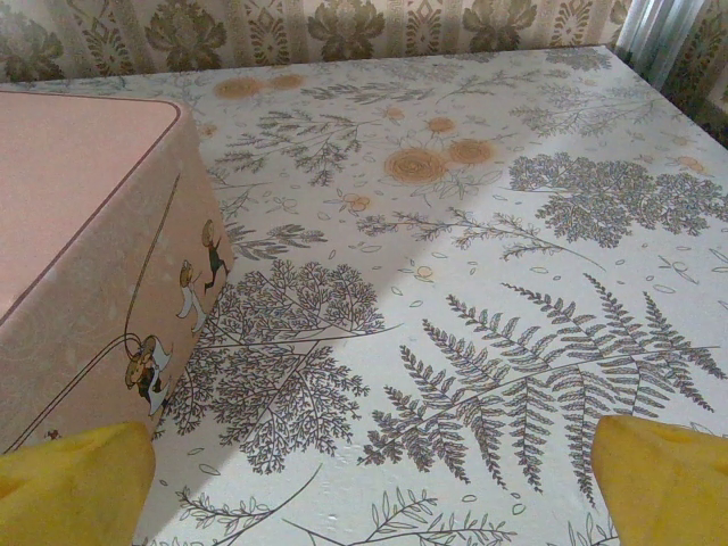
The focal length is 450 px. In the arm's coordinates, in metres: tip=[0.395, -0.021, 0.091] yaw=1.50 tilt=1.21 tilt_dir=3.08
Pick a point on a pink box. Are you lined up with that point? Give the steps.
Pink box: at (117, 255)
Spot straight below the gripper: (377, 538)
Offset right in the image ~ -0.080 m
Offset up in the image ~ 0.063 m
Image right, in the arm's axes = (cos(yaw), sin(yaw)) = (cos(1.50), sin(1.50)) = (0.071, 0.997)
Image up, in the arm's axes = (-sin(yaw), cos(yaw)) = (-0.997, 0.071)
Move = offset right * image right + offset up * image up = -0.080 * (0.071, 0.997) + 0.063 * (-0.997, 0.071) = (-0.068, -0.075) m
New position = tip + move = (0.395, -0.021) + (-0.068, -0.075) = (0.327, -0.096) m
Distance to move = sqrt((-0.068)**2 + (-0.075)**2) = 0.101 m
Lined up (within 0.02 m)? 0.101 >= 0.02, so no
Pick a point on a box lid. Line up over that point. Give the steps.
Box lid: at (72, 150)
Spot straight below the gripper: (377, 538)
Offset right in the image ~ -0.103 m
Offset up in the image ~ 0.100 m
Image right, in the arm's axes = (cos(yaw), sin(yaw)) = (cos(1.50), sin(1.50)) = (0.071, 0.997)
Image up, in the arm's axes = (-sin(yaw), cos(yaw)) = (-0.997, 0.071)
Move = offset right * image right + offset up * image up = -0.103 * (0.071, 0.997) + 0.100 * (-0.997, 0.071) = (-0.107, -0.096) m
New position = tip + move = (0.395, -0.021) + (-0.107, -0.096) = (0.288, -0.117) m
Distance to move = sqrt((-0.107)**2 + (-0.096)**2) = 0.144 m
Lined up to begin with (within 0.02 m)? 0.144 >= 0.02, so no
